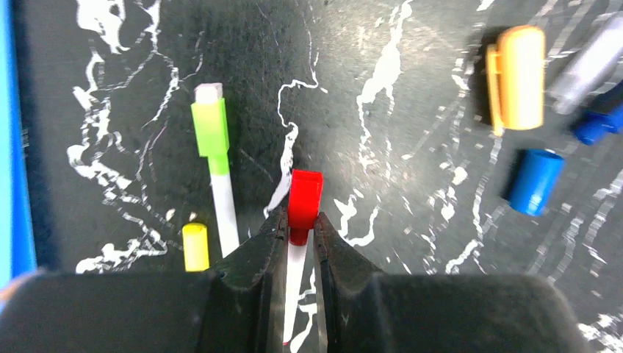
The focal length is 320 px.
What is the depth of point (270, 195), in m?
0.166
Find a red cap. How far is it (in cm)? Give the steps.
Position in the image: (305, 190)
Edge pixels: (298, 245), (308, 171)
Apparent size = √((308 - 298)² + (245 - 171)²) = 75 px
Physical size ≈ 3.4 cm
Depth = focal length × physical size / apparent size = 320 × 3.4 / 75 = 14.5 cm
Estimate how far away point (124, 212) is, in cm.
16.6
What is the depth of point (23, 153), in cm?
14.9
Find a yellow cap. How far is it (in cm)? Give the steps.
Position in the image: (516, 58)
Edge pixels: (515, 26), (515, 129)
Apparent size = 129 - 26 = 103 px
Physical size ≈ 4.1 cm
Depth = focal length × physical size / apparent size = 320 × 4.1 / 103 = 12.7 cm
